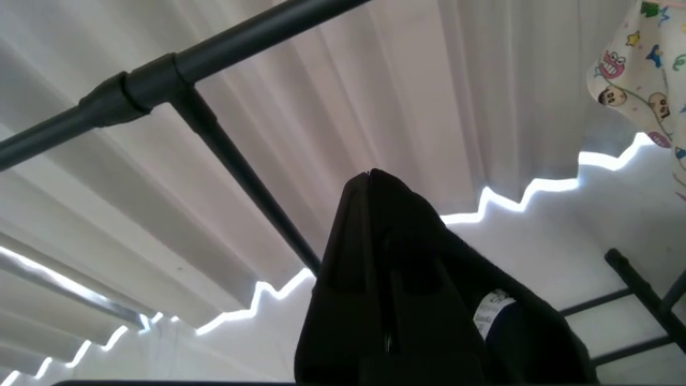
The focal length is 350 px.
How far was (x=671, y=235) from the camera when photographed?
1.057 m

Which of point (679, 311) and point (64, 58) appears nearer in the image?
point (64, 58)

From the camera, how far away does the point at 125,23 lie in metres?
0.705

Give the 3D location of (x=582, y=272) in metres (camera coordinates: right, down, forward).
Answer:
(0.765, 0.246, 1.083)

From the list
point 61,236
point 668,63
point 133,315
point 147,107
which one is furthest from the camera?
point 133,315

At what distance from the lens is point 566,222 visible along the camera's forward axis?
1191 millimetres

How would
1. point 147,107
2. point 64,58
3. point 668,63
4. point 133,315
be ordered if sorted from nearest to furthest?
point 147,107, point 668,63, point 64,58, point 133,315

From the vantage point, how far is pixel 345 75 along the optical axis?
893 mm

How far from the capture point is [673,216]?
1087 mm

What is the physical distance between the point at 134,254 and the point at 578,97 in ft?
4.970

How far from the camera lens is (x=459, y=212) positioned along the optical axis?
4.439 feet

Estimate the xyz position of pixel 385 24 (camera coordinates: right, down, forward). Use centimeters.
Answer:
(10.9, -40.1, 81.7)

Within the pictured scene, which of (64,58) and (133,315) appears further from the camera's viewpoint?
(133,315)

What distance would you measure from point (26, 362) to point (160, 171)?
4.286 feet

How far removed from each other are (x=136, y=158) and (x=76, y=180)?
0.521 feet

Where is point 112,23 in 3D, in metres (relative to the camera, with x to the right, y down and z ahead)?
(-0.459, -0.348, 0.699)

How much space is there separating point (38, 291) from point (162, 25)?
1137 mm

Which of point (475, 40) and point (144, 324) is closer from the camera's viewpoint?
point (475, 40)

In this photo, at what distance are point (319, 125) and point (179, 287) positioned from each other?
0.814 m

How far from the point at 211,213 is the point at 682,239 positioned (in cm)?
144.8

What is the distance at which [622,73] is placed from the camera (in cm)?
57.5

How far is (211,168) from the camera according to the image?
39.71 inches

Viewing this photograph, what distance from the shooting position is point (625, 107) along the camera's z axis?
1.989ft
